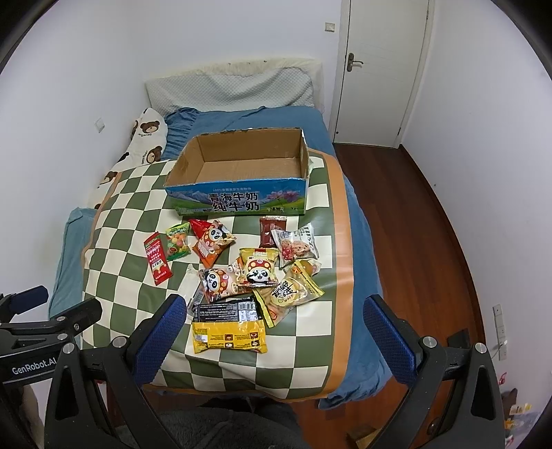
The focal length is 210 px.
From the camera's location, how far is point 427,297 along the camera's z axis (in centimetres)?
114.5

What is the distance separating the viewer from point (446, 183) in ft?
4.499

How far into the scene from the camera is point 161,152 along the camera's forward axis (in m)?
1.271

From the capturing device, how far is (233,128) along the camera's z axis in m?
1.402

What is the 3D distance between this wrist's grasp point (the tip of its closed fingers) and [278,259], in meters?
0.305

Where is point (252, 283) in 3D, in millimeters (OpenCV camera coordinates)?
(-42, 96, 405)

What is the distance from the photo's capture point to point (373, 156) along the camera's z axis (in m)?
1.924

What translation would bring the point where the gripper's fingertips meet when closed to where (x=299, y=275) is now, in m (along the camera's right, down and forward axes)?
(0.048, 0.044, 0.285)

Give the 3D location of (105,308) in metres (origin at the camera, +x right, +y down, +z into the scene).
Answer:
(-0.444, 0.196, 0.403)

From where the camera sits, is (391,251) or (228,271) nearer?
(228,271)

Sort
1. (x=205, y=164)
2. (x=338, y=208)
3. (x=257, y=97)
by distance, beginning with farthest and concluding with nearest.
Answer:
(x=257, y=97) → (x=205, y=164) → (x=338, y=208)

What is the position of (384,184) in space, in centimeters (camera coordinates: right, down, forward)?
(99.6, -44.9, 170.9)

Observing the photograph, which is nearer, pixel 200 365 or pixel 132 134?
pixel 200 365

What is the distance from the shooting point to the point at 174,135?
54.46 inches

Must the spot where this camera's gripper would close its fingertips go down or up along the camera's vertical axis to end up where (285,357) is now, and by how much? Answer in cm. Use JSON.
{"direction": "down", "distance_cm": 20.2}

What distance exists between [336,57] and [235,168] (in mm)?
1529

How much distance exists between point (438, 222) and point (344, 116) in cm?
129.8

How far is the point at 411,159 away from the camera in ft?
6.044

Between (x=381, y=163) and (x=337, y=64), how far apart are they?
1060 mm

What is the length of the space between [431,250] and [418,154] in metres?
1.046

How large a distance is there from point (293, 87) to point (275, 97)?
0.171 meters

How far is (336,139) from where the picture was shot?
6.398 feet

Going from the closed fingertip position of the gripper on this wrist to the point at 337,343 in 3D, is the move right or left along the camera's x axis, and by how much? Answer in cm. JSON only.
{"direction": "right", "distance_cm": 12.8}

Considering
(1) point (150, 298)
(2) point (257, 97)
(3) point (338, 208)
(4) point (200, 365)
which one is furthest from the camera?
(2) point (257, 97)

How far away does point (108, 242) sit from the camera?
486 millimetres

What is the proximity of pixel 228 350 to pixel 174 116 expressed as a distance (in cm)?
183.7

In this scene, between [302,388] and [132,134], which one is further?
[132,134]
